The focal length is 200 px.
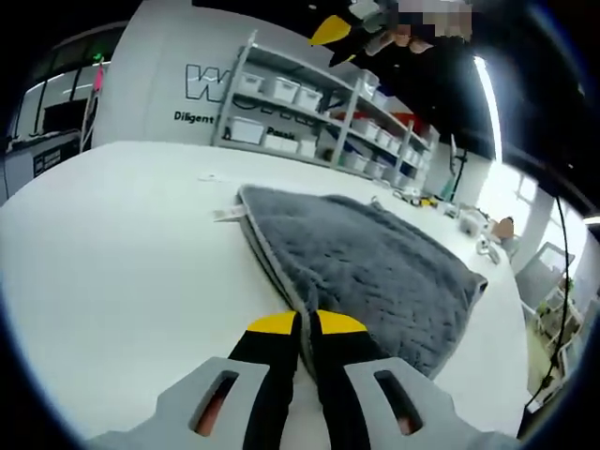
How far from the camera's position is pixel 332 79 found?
6.728 feet

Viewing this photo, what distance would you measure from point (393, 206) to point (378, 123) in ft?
12.311

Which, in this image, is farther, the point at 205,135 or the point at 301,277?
the point at 205,135

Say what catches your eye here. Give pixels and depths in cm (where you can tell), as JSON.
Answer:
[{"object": "grey fluffy towel", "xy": [374, 262]}, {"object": "small white tag", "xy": [225, 216], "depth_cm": 23.4}, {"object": "white table", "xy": [112, 244]}]

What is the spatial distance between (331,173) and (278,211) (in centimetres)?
81.2

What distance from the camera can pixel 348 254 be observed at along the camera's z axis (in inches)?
8.27

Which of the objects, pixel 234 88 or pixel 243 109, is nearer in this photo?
pixel 234 88

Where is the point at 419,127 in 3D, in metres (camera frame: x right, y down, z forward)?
(3.026, -2.543, 4.081)

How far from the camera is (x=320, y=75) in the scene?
79.92 inches

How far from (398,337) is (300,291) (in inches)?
3.33

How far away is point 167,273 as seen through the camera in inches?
4.72

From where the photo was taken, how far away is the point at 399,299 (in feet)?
0.516

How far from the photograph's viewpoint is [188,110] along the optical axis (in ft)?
6.574

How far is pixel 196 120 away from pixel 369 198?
2.587 metres

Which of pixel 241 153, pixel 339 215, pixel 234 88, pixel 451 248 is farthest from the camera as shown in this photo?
pixel 234 88

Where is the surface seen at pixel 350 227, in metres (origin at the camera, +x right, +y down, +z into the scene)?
(0.069, 0.004, 0.290)

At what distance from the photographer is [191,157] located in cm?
50.0

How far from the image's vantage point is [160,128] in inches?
74.53
